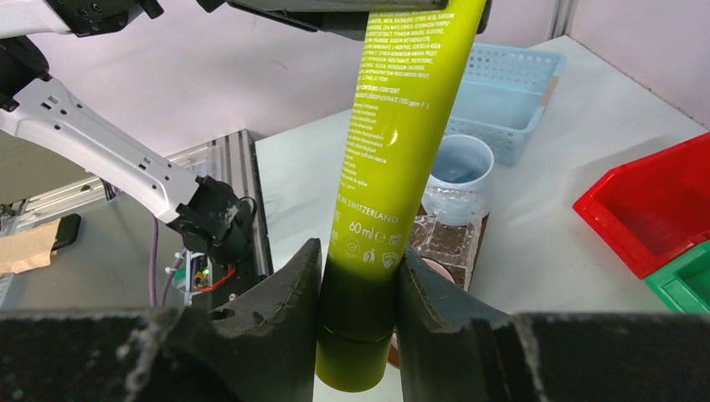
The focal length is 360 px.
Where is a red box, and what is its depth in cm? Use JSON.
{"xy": [644, 207], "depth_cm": 48.5}
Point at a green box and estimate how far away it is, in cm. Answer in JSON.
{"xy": [679, 282], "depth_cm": 38.1}
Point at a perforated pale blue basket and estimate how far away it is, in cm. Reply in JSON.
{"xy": [511, 74], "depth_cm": 67.1}
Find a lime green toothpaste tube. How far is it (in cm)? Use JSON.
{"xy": [418, 42], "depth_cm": 9.2}
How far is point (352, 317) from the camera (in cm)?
10.7
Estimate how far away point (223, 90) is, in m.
0.714
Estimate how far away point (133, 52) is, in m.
0.622
